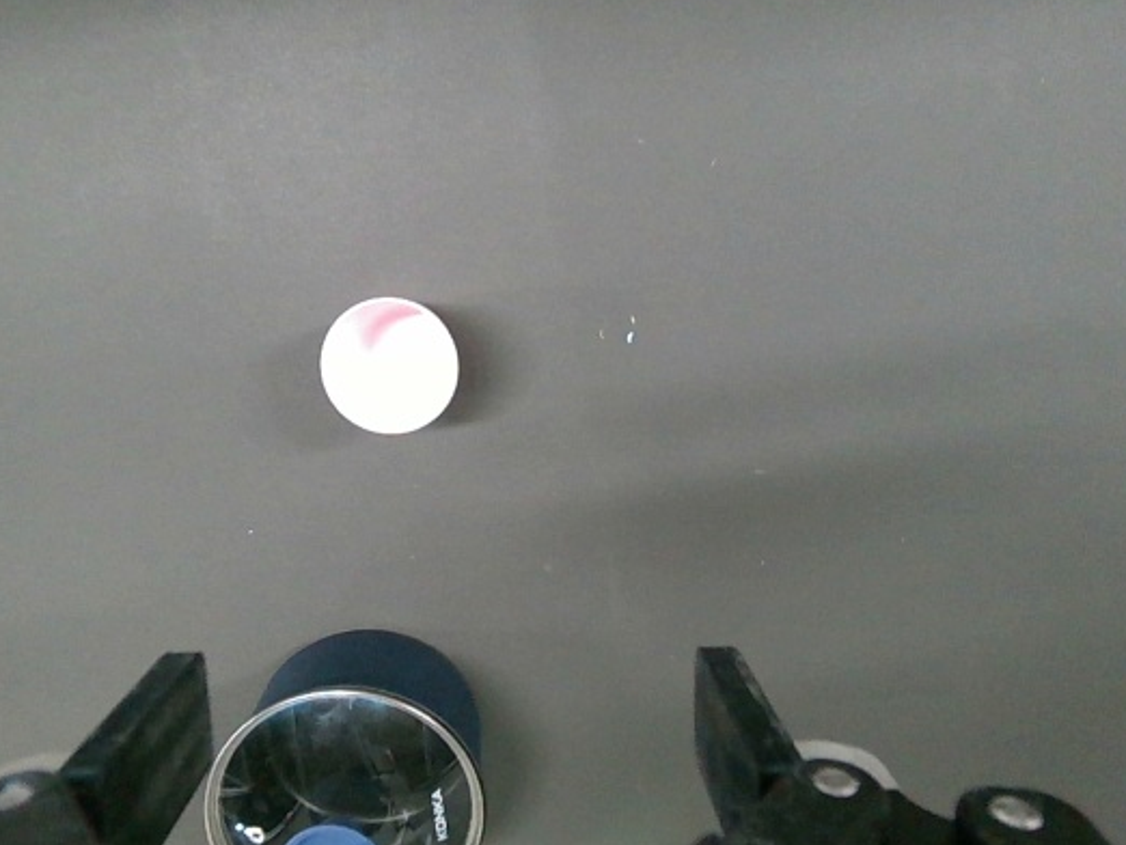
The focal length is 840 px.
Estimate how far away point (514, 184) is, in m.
0.52
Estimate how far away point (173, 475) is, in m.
0.56
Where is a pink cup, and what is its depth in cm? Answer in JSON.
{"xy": [387, 367], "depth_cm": 46.7}
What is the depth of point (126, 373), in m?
0.55
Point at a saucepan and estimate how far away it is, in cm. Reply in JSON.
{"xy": [369, 790], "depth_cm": 52.5}
